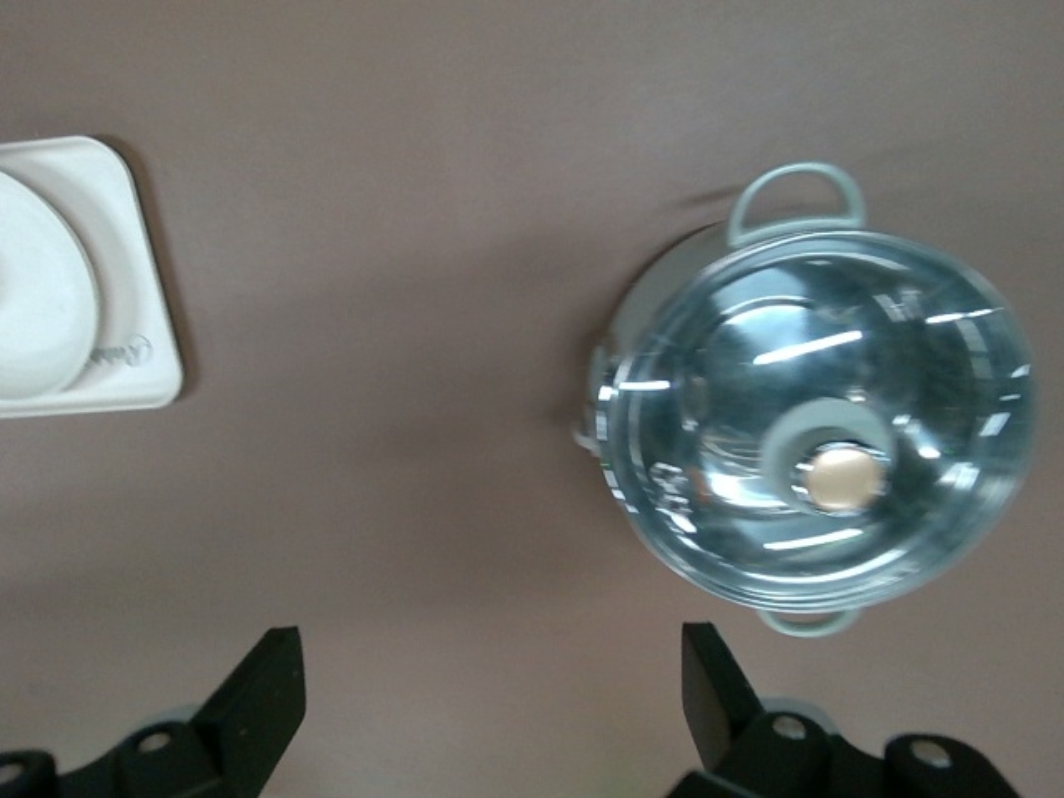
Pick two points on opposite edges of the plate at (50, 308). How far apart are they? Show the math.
Actual size: about 16.3 cm
Edges: (49, 206), (49, 393)
Apparent size = 393 - 206 = 187 px
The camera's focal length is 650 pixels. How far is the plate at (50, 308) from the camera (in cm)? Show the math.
Depth = focal length * actual size / apparent size = 650 * 16.3 / 187 = 56.7 cm
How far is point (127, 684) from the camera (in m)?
0.678
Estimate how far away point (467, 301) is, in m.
0.513
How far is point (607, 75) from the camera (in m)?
0.452
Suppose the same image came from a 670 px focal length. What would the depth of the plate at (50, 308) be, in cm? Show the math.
Depth = focal length * actual size / apparent size = 670 * 16.3 / 187 = 58.4 cm
